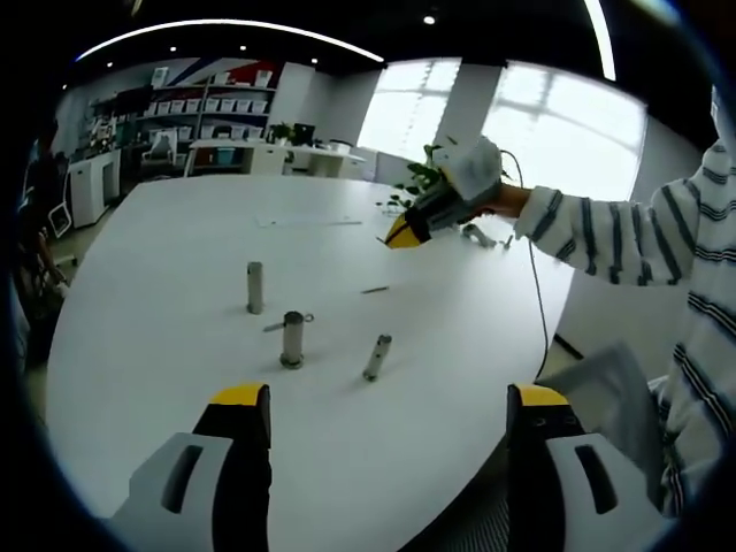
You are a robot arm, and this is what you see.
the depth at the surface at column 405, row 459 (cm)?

18.1 centimeters

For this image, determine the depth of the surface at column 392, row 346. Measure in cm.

31.0 centimeters

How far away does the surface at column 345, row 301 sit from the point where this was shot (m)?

0.361 meters

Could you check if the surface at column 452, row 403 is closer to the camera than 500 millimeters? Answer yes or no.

yes

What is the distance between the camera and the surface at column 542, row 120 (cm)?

171.5 centimeters

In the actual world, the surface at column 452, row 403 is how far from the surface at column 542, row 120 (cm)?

282.7 centimeters

